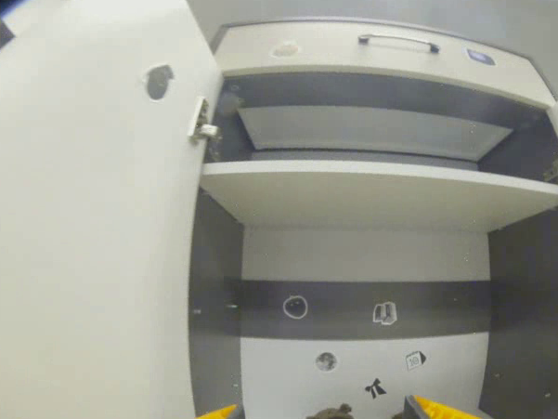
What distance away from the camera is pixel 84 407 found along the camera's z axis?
0.113m

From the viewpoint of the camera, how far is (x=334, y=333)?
1.621 ft

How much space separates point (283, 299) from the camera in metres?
0.522

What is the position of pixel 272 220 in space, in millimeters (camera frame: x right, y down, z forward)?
(-11, 21, 506)

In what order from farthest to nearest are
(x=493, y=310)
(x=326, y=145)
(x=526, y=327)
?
(x=326, y=145)
(x=493, y=310)
(x=526, y=327)

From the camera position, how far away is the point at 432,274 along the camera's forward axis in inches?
19.92

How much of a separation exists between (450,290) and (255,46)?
1.972ft

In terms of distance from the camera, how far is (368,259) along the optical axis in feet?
1.733

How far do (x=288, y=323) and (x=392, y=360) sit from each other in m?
0.219

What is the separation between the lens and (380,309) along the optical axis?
0.497 metres

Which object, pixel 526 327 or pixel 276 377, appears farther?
pixel 276 377

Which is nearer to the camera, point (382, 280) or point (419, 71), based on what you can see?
point (419, 71)

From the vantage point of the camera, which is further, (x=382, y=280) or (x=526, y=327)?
(x=382, y=280)

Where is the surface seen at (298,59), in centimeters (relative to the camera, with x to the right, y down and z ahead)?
(2.0, -24.4, 37.3)

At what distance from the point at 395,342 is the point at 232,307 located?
0.314 m

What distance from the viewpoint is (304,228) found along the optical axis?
1.801 ft

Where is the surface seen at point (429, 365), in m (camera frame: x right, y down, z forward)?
(0.293, 0.339, 0.449)

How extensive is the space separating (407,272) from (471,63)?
0.451 metres

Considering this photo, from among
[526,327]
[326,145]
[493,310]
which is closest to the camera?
[526,327]

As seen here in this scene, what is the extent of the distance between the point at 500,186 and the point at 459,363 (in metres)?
0.431

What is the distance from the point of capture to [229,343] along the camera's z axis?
0.427m

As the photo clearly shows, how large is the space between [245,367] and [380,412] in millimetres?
291

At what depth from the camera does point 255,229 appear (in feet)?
1.844
